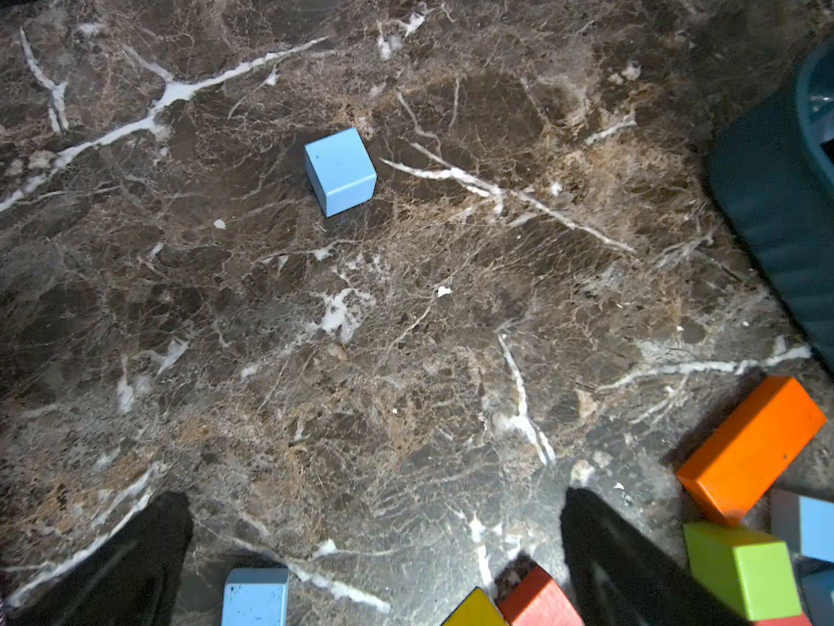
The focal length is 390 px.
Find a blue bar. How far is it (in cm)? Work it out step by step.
Position in the image: (254, 606)
Opposite edges: (223, 601), (286, 606)
Apparent span = sqrt((286 - 223)^2 + (606 - 601)^2) = 63 px
Real span ≈ 2.9 cm
Depth = focal length * real span / apparent span = 390 * 2.9 / 63 = 18.0 cm
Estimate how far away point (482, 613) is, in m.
0.191
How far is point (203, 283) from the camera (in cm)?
21.6
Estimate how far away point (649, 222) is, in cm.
25.1
